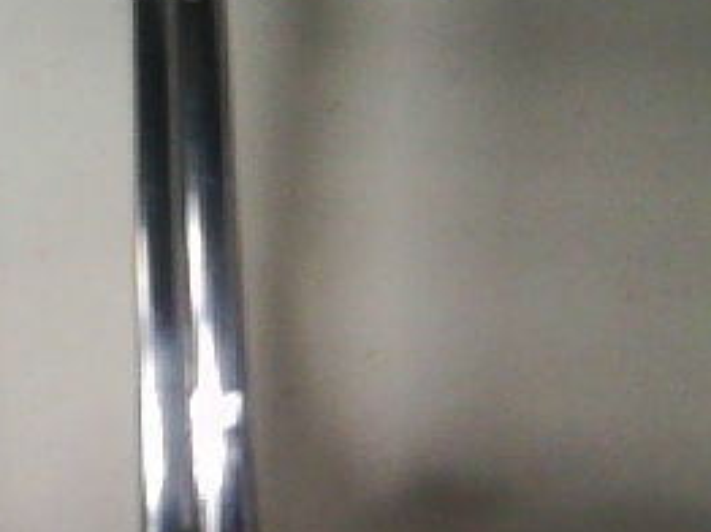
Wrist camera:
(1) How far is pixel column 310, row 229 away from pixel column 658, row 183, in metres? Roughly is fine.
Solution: Roughly 0.04 metres in a straight line.
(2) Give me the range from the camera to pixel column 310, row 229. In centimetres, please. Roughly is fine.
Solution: Pixel column 310, row 229 sits about 14 centimetres away.
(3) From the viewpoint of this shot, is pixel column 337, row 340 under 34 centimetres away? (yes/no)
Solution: Yes.
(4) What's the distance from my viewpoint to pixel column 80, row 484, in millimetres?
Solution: It's about 143 millimetres away.
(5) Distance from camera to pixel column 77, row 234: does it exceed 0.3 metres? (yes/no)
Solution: No.
